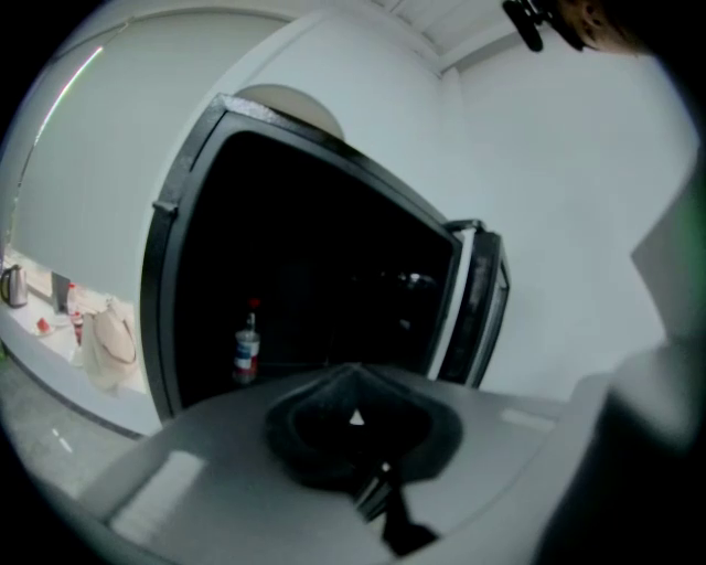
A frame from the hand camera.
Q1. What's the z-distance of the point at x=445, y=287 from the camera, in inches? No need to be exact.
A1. Approx. 10 inches

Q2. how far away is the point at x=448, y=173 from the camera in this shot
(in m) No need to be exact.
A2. Approx. 0.65 meters

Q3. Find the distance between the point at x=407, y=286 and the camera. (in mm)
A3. Approx. 274 millimeters

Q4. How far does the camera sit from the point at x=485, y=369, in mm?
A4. Approx. 430 millimeters

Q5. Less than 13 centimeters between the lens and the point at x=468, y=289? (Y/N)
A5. N

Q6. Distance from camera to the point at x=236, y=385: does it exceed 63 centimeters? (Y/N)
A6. N

